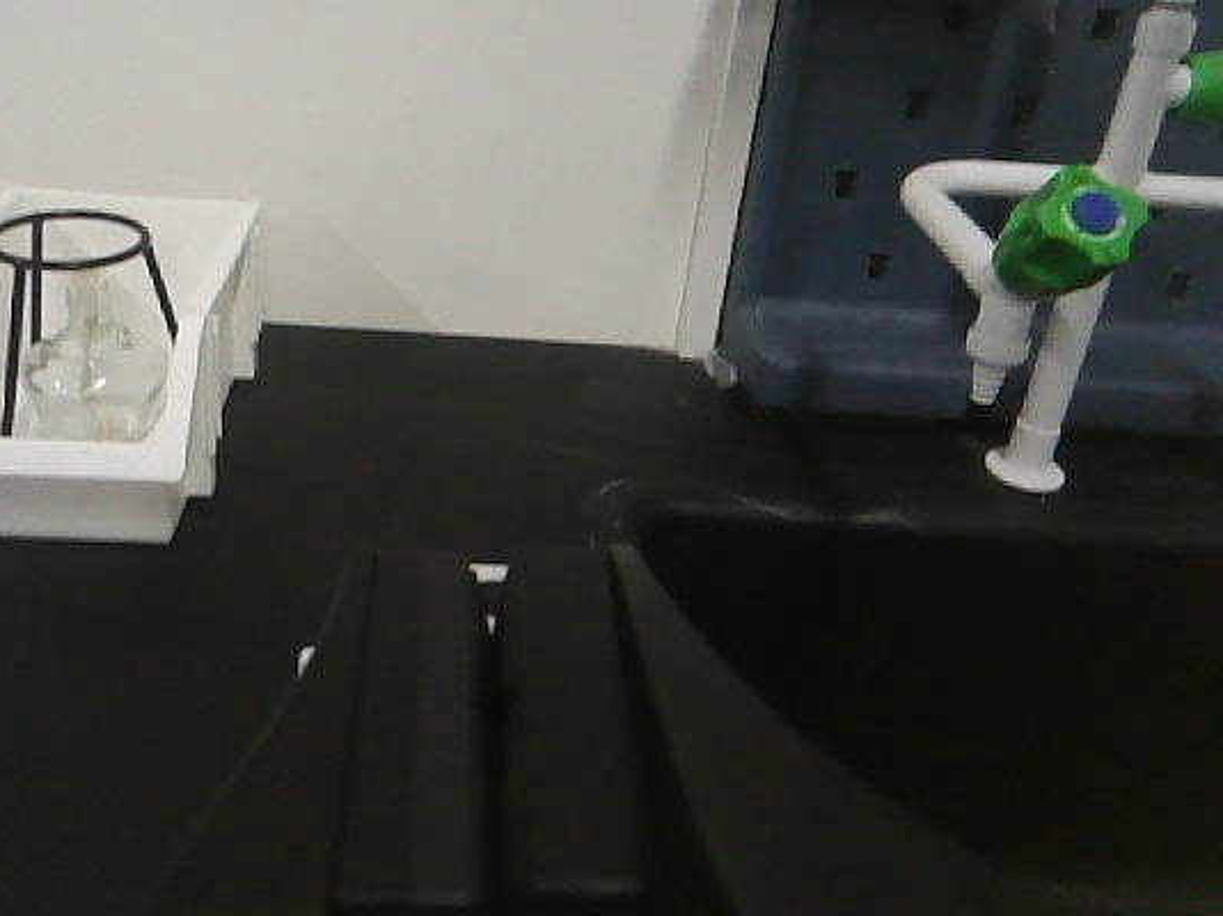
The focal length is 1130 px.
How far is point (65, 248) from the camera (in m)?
0.639
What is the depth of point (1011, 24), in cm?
70.1
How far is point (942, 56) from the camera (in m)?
0.710
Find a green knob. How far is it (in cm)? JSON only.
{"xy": [1072, 230], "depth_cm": 41.7}
